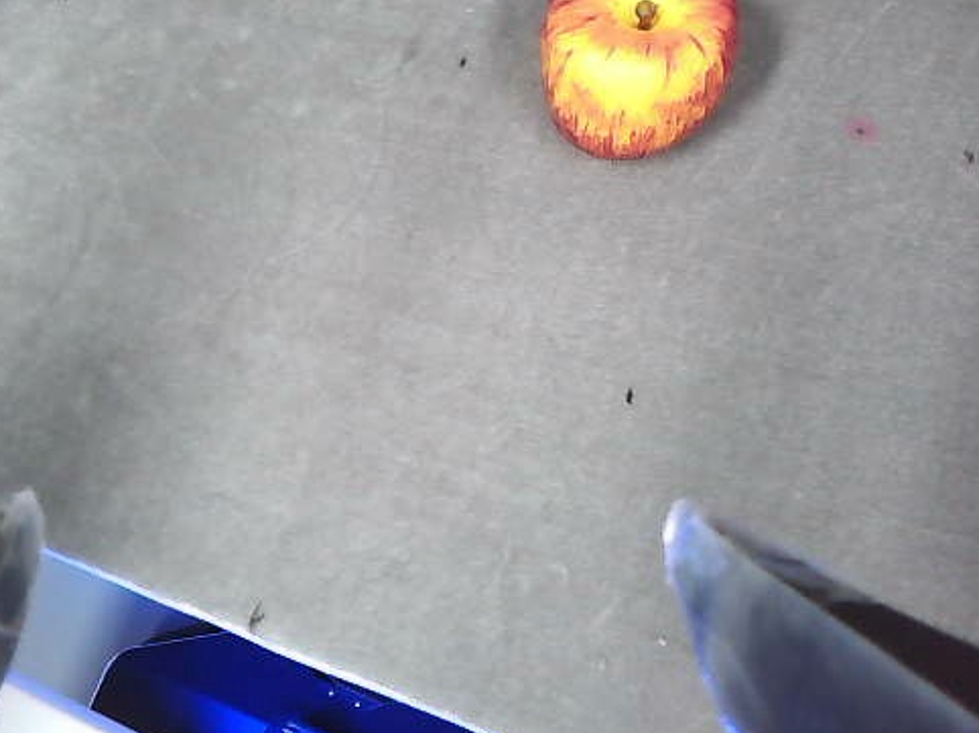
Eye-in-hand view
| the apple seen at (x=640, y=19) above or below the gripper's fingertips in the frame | above |
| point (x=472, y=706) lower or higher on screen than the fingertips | lower |
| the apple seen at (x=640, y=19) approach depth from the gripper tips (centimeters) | 22.0 |
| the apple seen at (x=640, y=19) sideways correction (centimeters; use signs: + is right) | 9.6 |
